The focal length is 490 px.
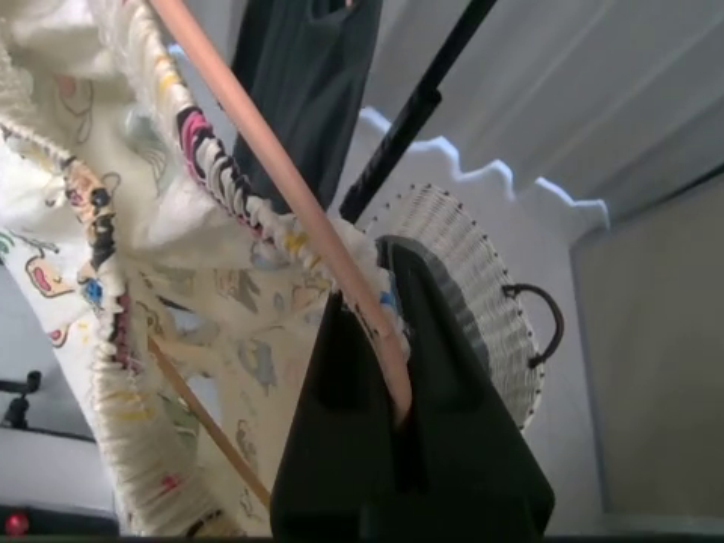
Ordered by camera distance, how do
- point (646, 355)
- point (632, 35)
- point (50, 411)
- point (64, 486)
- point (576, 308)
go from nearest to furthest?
point (64, 486)
point (50, 411)
point (632, 35)
point (646, 355)
point (576, 308)

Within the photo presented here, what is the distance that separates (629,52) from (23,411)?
4.761 feet

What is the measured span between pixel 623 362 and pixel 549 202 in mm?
570

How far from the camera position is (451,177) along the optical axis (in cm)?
153.6

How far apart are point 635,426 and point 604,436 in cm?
9.7

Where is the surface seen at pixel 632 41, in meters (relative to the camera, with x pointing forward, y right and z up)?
(1.109, 0.605, 0.516)

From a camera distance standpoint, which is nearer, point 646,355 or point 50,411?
point 50,411

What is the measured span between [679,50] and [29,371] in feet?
5.100

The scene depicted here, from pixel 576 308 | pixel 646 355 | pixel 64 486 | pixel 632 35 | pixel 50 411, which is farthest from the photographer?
pixel 576 308

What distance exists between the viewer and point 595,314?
1.489 meters

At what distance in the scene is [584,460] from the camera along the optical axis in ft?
4.348

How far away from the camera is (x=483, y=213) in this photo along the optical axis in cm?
153.8

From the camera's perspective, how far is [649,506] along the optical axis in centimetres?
118.9

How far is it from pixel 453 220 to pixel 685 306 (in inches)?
29.18

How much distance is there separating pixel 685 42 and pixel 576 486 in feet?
3.591

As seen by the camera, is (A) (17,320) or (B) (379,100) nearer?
(A) (17,320)

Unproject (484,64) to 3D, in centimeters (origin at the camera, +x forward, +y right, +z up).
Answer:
(122.3, 30.4, 51.7)

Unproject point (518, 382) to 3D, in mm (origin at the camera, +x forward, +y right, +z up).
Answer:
(844, 265, -189)

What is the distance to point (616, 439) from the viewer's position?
4.289 ft

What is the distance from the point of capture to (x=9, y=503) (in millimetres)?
656

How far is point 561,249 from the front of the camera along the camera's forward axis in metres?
1.617

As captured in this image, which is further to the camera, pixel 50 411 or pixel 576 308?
pixel 576 308

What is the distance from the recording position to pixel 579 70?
1192mm
